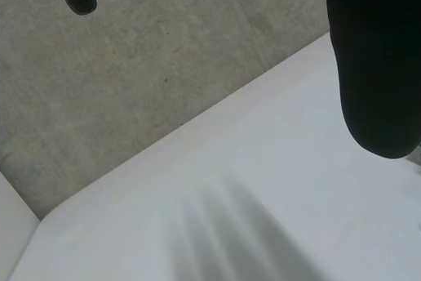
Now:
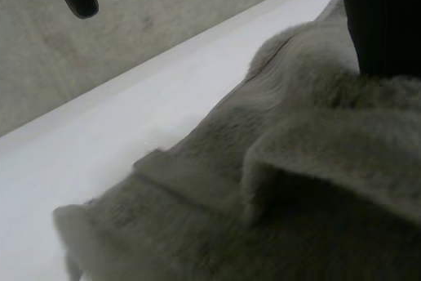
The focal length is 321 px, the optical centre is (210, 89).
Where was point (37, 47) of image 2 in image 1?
[244, 27]
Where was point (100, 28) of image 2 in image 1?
[290, 5]
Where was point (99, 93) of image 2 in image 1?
[299, 61]
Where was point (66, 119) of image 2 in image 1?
[284, 83]
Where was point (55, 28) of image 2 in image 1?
[256, 9]
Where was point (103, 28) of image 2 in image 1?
[292, 6]
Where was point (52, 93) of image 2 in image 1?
[255, 64]
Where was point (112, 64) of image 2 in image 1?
[300, 36]
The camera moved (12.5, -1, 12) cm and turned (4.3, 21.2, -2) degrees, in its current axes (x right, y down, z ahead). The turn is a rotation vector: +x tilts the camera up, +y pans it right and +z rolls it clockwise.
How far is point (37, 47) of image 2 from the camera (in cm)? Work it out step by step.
Match in image 1: (244, 27)
Lens distortion: small
Without the rotation = (244, 27) rotated by (-4.3, -21.2, 2) degrees = (125, 50)
Disparity in x = 125 - 37 = 88 px
Pixels from centre = 125 - 210 = -85 px
Depth = (focal length × move right - pixels from centre × move ahead) / disparity = (321 × 12.5 - (-85) × 12) / 88 = (4012.5 - (-1020)) / 88 = 5032.5 / 88 = 57.2 cm
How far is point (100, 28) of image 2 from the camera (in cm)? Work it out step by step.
Match in image 1: (290, 5)
Lens distortion: small
Without the rotation = (290, 5) rotated by (-4.3, -21.2, 2) degrees = (171, 33)
Disparity in x = 171 - 100 = 71 px
Pixels from centre = 171 - 210 = -39 px
Depth = (focal length × move right - pixels from centre × move ahead) / disparity = (321 × 12.5 - (-39) × 12) / 71 = (4012.5 - (-468)) / 71 = 4480.5 / 71 = 63.1 cm
